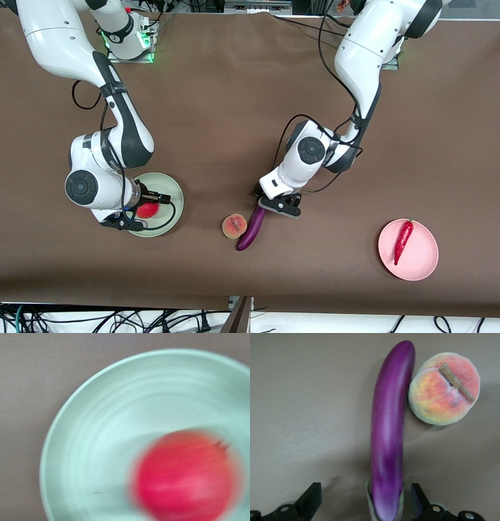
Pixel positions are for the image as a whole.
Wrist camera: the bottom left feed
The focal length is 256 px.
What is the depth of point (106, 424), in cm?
23.4
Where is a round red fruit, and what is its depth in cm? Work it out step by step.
Location: (183, 481)
Edge pixels: (153, 520), (220, 441)
Span in the image = √((220 - 153)² + (520 - 441)²) = 104 px
Actual span ≈ 9.8 cm
Depth = focal length × actual span / span in the image = 256 × 9.8 / 104 = 24.1 cm
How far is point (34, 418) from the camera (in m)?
0.244
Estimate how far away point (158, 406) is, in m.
0.228
